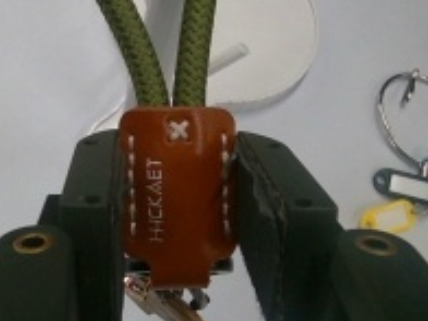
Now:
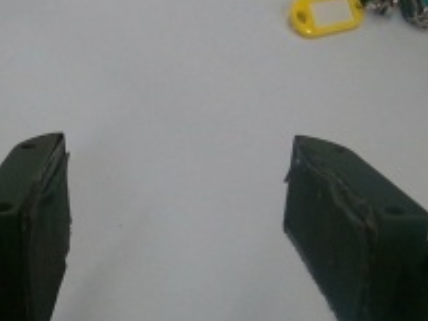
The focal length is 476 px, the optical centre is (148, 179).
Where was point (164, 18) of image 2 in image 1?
hidden
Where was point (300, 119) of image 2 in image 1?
hidden
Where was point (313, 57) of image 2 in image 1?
hidden
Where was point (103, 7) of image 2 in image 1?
hidden
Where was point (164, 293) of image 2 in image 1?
out of view
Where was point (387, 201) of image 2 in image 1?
on the gripper
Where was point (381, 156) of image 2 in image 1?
out of view
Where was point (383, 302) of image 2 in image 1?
on the gripper
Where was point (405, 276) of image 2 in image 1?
on the gripper
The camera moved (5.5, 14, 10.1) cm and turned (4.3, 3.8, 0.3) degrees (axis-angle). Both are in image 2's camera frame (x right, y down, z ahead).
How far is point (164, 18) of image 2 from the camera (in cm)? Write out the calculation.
Match in image 1: hidden, so can't triangulate
Depth ≈ 22.5 cm
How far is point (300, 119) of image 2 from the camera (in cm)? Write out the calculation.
Match in image 1: hidden, so can't triangulate
Depth ≈ 21.8 cm
